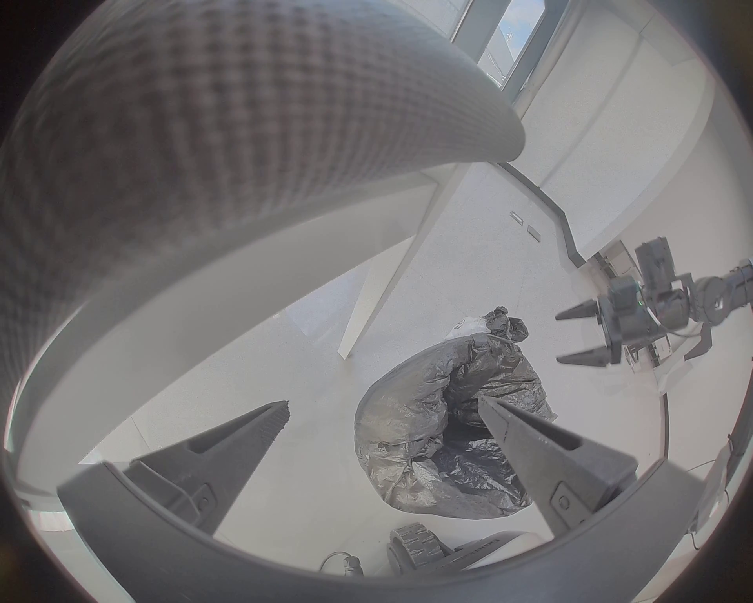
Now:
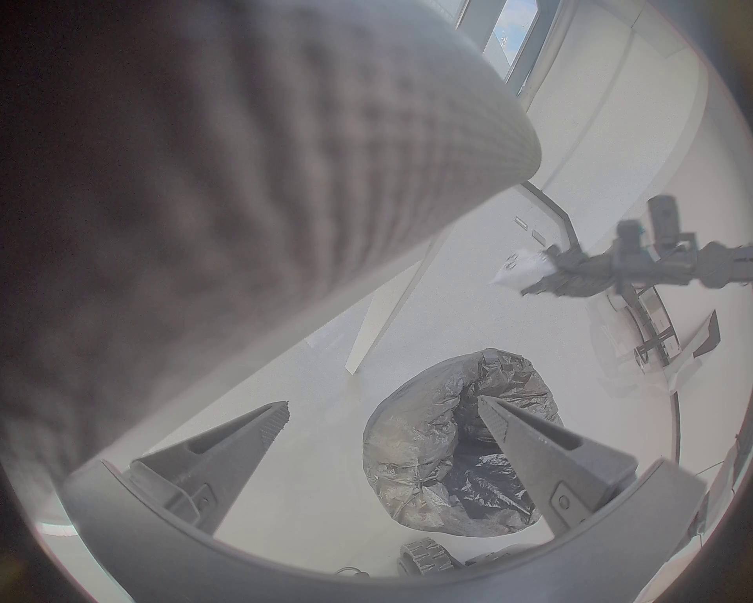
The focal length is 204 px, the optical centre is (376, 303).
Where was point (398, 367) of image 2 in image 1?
[390, 353]
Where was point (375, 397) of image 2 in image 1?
[367, 382]
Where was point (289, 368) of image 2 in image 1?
[283, 353]
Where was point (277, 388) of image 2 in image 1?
[273, 373]
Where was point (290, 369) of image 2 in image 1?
[284, 354]
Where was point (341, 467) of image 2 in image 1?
[334, 451]
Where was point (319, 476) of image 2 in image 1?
[312, 459]
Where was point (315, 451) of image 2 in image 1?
[309, 434]
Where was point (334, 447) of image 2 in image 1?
[327, 431]
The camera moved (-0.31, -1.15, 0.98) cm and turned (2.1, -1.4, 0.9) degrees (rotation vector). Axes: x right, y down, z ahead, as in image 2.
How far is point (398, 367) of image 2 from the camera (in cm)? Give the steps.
In image 1: (390, 353)
Lens distortion: small
With the camera's turn undone = (390, 353) rotated by (-2.1, 1.4, -0.9) degrees = (396, 361)
Parallax in y = 361 - 367 = -6 px, too small to triangulate
Depth ≈ 43.3 cm
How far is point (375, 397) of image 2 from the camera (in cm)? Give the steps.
In image 1: (367, 382)
Lens distortion: small
With the camera's turn undone = (367, 382) rotated by (-2.1, 1.4, -0.9) degrees = (373, 391)
Parallax in y = 391 - 397 = -6 px, too small to triangulate
Depth ≈ 38.9 cm
